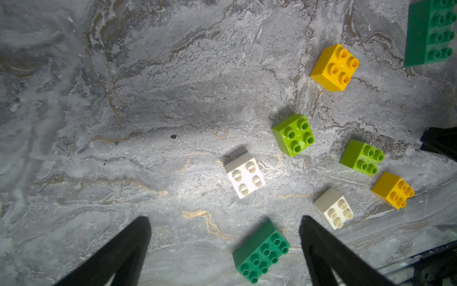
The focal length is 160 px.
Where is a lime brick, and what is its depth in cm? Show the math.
Position in the image: (292, 132)
Edges: (284, 120), (303, 149)
Apparent span = √((303 − 284)² + (149 − 120)²) = 35 px
Actual span ≈ 3.5 cm
Depth = focal length × actual span / apparent span = 160 × 3.5 / 35 = 16.0 cm
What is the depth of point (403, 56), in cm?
19.1
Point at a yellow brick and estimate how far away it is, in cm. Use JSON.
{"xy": [337, 64], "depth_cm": 16.0}
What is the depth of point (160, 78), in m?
0.153
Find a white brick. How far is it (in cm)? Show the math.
Position in the image: (241, 169)
Edges: (231, 182), (258, 167)
Apparent span = √((258 − 231)² + (182 − 167)²) = 31 px
Actual span ≈ 3.1 cm
Depth = focal length × actual span / apparent span = 160 × 3.1 / 31 = 16.0 cm
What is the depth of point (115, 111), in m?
0.152
